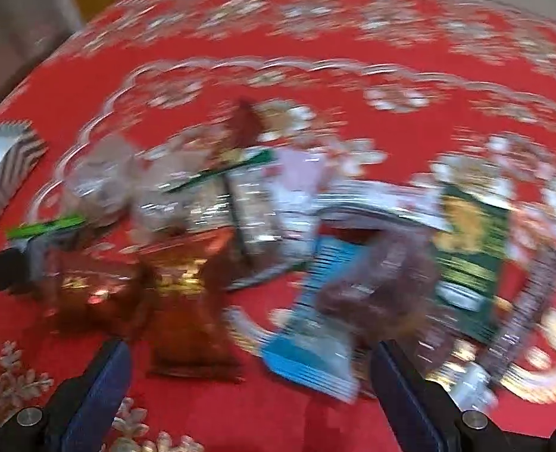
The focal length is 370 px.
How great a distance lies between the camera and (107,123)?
0.318 m

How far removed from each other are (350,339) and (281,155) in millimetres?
130

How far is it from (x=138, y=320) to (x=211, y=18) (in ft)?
1.371

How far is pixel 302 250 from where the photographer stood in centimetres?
20.0

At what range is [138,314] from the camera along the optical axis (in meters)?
0.187

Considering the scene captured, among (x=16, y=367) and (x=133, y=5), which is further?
(x=133, y=5)

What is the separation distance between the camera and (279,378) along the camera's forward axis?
0.559 ft

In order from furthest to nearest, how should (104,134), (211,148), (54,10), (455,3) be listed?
(54,10) → (455,3) → (104,134) → (211,148)

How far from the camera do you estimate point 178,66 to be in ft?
1.187

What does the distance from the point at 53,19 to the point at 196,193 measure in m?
0.611

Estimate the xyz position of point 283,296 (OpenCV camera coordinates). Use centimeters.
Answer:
(0.3, 3.8, 19.7)

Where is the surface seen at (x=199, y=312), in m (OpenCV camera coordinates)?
(-0.036, 0.039, 0.162)

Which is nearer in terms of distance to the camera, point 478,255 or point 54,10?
point 478,255

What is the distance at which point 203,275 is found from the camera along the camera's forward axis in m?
0.166

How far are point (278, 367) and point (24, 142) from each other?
0.982 feet

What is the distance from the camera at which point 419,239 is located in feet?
0.476

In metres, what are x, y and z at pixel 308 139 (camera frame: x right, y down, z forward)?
(0.023, -0.064, 0.268)

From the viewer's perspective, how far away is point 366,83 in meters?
0.306

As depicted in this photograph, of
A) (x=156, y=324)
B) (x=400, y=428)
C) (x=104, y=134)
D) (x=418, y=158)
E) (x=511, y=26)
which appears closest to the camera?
(x=400, y=428)

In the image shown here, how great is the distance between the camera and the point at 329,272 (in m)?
0.177

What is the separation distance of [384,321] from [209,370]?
0.087 m

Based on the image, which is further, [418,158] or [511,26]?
[511,26]

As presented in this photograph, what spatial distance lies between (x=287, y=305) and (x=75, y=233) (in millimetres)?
145
